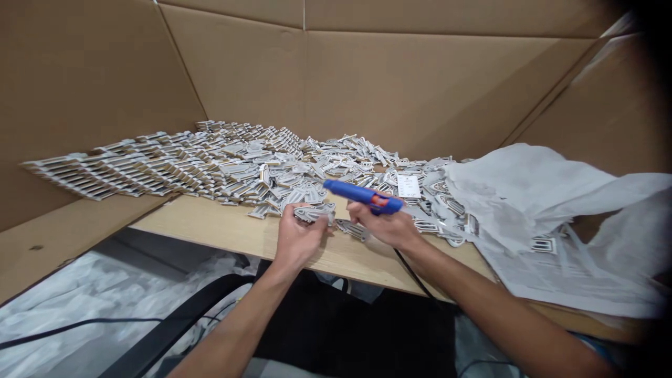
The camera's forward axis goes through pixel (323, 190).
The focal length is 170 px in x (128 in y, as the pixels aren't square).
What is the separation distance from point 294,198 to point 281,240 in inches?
4.93

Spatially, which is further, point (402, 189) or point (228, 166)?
point (402, 189)

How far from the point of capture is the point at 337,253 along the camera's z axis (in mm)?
289

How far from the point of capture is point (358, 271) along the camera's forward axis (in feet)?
0.868

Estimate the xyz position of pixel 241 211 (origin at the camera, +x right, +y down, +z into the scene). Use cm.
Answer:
(-17.4, 5.9, 35.3)

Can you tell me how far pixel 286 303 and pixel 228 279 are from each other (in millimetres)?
171

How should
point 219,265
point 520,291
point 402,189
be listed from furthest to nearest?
point 219,265 → point 402,189 → point 520,291

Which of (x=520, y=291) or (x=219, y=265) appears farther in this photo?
(x=219, y=265)

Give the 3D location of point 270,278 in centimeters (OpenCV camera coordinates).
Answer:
(-6.8, 15.0, 21.4)

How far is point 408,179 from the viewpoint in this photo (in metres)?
0.429

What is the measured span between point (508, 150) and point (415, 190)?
270mm

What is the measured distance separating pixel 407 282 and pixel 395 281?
0.020m

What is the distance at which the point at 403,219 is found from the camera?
0.215 metres

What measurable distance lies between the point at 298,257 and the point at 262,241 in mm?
106

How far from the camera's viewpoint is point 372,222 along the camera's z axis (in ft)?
0.706

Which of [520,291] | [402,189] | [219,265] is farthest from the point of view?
[219,265]

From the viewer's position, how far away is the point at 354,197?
20.8cm

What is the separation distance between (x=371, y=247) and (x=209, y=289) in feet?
1.081

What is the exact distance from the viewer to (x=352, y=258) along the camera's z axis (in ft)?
0.930

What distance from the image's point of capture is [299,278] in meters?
0.440

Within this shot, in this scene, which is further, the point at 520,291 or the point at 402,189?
the point at 402,189

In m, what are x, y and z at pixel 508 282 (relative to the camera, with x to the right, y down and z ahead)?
(0.288, 0.190, 0.259)

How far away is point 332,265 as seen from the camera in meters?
0.270
